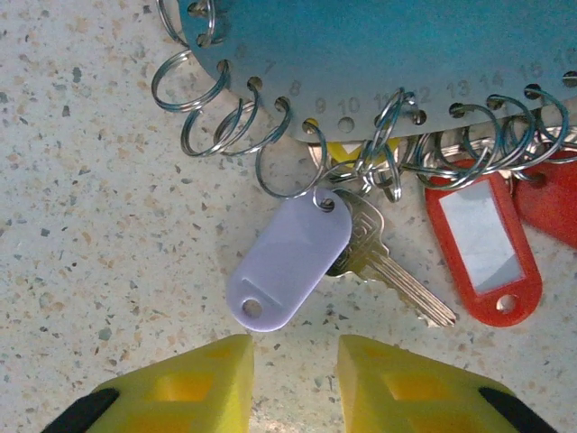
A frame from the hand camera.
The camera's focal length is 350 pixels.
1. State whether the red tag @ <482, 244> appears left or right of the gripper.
Right!
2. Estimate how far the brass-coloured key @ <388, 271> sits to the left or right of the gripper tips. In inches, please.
For the brass-coloured key @ <388, 271>: 1.1 in right.
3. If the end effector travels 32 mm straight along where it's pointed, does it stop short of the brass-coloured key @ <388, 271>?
No
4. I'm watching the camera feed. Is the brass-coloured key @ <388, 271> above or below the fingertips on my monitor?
In the frame, the brass-coloured key @ <388, 271> is above the fingertips.
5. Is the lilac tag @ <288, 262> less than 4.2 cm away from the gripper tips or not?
Yes
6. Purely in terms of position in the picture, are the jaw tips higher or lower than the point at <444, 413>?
The jaw tips are higher in the picture.
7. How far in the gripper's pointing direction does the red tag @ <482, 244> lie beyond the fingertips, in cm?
I'd say 1.7 cm.
